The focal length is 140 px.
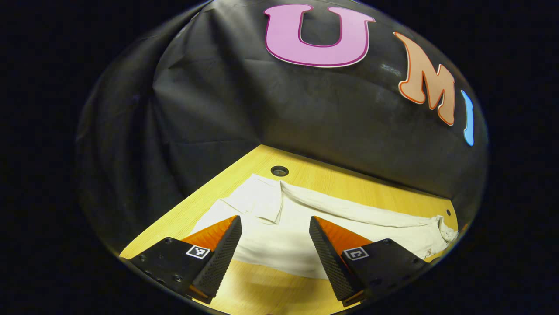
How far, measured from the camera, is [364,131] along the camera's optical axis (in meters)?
0.31

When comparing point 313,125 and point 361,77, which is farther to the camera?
point 313,125

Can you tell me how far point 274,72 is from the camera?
29.6 cm

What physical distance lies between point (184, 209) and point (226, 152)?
11.71 inches

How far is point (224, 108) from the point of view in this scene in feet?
1.29

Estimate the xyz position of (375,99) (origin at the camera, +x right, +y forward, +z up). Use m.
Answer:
(0.228, 0.243, 0.163)

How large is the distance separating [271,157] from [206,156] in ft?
0.86

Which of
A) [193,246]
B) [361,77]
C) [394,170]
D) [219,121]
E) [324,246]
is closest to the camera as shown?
[193,246]

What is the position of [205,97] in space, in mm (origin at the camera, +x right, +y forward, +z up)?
(-236, 358, 225)

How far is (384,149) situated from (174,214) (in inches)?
21.28

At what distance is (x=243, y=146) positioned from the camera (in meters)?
0.47

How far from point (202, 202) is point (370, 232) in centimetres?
36.1

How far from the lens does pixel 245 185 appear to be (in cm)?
31.1

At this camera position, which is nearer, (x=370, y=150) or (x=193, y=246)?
(x=193, y=246)

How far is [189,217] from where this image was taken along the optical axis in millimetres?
209

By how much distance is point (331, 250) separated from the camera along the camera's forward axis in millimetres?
76

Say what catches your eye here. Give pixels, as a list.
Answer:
- white trousers [306, 218]

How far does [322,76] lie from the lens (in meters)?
0.26
